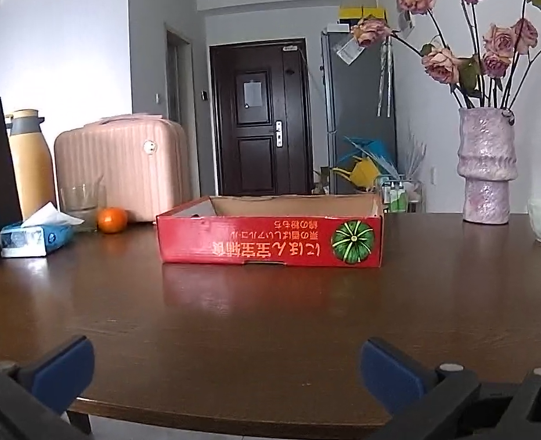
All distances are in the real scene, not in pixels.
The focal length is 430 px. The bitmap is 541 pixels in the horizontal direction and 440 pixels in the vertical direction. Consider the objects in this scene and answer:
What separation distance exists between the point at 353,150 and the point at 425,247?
2712 mm

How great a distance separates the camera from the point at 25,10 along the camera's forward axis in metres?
2.984

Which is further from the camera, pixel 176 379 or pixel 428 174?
pixel 428 174

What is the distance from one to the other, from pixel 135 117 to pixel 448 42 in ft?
4.547

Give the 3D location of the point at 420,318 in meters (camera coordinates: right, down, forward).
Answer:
(0.151, 0.096, 0.406)

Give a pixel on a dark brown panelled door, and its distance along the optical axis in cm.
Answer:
[257,121], 516.2 cm

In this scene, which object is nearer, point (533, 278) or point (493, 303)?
point (493, 303)

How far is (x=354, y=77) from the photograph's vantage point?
327.1 centimetres

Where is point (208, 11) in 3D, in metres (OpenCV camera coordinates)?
(-0.695, -2.520, 4.744)

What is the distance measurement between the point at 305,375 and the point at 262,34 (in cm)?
520.0

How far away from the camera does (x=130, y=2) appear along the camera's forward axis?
9.661 ft

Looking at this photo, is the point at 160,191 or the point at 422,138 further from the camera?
the point at 422,138

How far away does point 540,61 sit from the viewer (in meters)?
0.851

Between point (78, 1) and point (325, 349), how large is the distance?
3.540 m

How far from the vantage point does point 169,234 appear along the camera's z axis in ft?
2.048

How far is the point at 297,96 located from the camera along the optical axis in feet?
16.531

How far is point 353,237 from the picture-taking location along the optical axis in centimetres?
56.9

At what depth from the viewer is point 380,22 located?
732 mm
